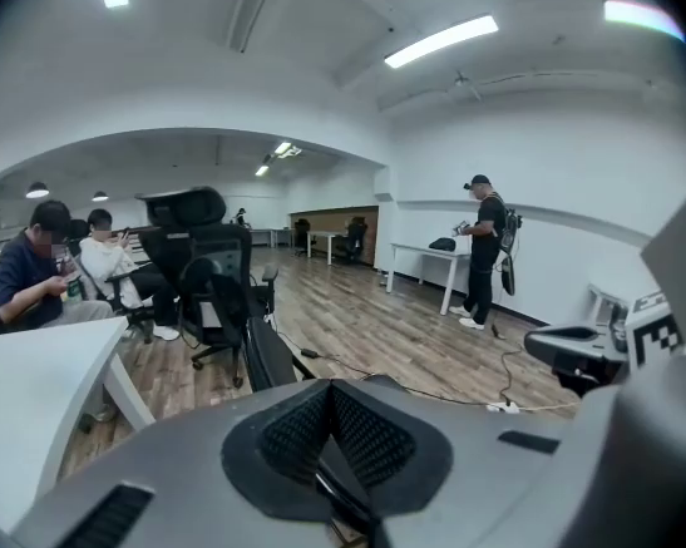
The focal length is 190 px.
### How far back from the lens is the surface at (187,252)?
Roughly 25.4 inches.

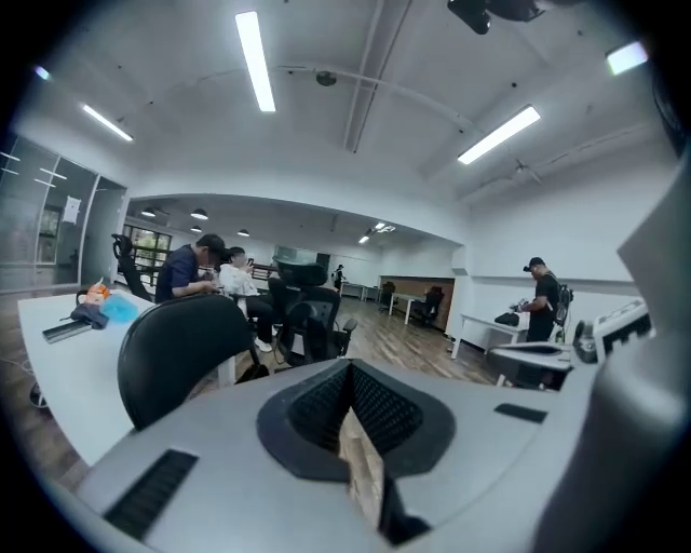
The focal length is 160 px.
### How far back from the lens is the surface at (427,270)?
Roughly 196.1 inches.

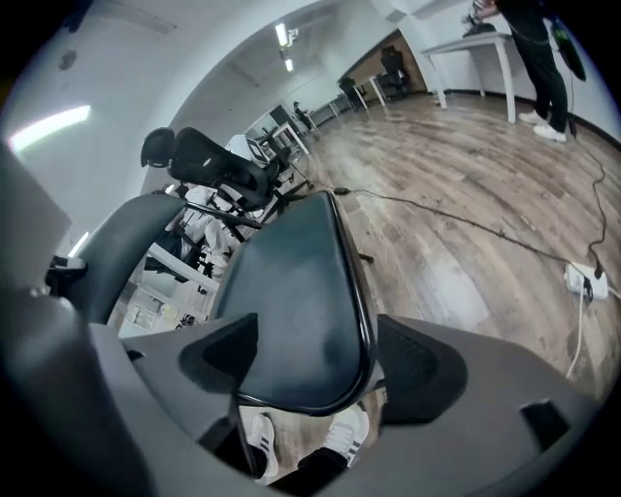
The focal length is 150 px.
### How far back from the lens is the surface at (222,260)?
Roughly 60.1 inches.

